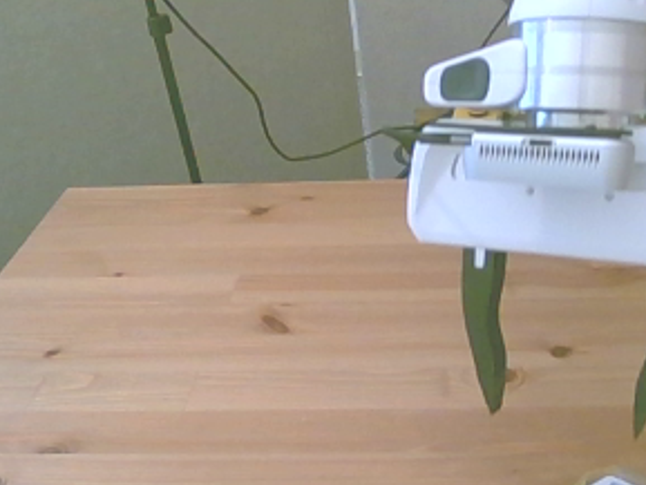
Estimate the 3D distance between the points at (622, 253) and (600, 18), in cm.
12.3
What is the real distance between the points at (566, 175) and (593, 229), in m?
0.033
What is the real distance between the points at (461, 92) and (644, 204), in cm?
11.6
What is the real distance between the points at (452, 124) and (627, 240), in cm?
11.6
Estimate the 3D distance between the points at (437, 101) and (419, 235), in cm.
8.1
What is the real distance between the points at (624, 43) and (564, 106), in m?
0.043
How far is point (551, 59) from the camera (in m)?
0.448
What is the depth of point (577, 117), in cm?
44.9
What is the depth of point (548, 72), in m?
0.450
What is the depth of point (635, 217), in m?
0.465
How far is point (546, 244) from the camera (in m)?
0.487
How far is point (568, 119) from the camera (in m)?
0.459
